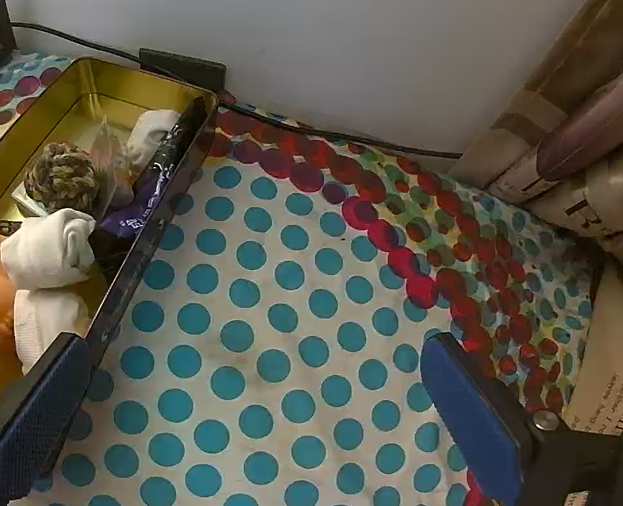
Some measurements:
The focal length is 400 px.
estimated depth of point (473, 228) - 15.3 inches
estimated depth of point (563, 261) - 16.3 inches
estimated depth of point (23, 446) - 2.4 inches
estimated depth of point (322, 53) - 13.2 inches
